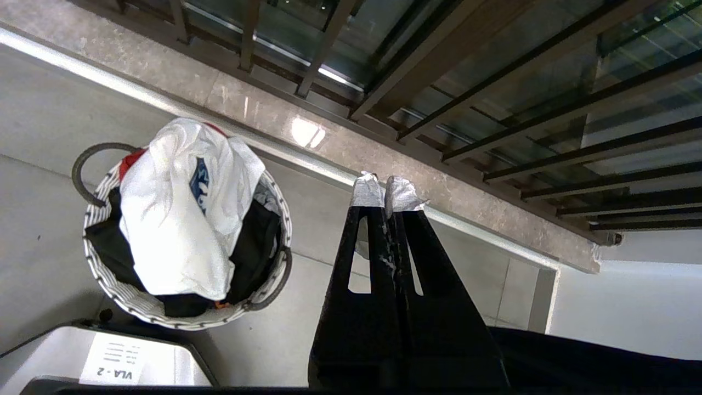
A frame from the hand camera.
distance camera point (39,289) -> Roughly 35.8 in
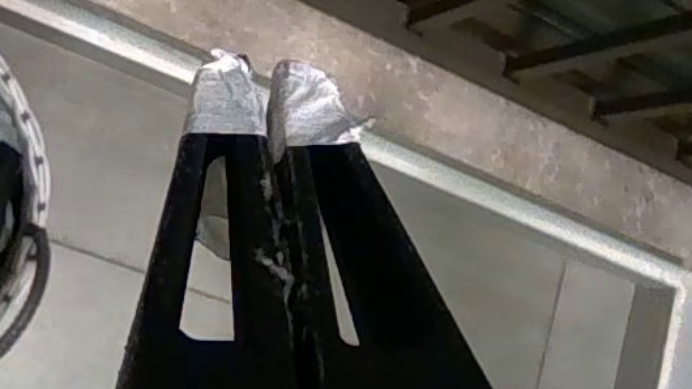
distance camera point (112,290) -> Roughly 44.0 in
